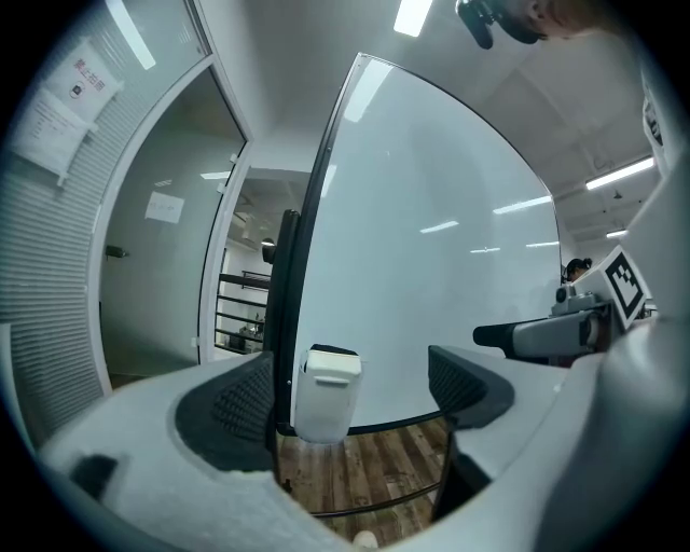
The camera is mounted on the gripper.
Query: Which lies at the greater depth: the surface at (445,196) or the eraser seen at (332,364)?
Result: The surface at (445,196)
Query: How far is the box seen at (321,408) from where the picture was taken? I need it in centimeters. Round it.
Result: 13cm
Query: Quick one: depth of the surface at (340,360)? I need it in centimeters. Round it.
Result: 15cm
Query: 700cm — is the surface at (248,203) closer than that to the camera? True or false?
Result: True
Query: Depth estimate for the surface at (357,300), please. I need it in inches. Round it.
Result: 8in
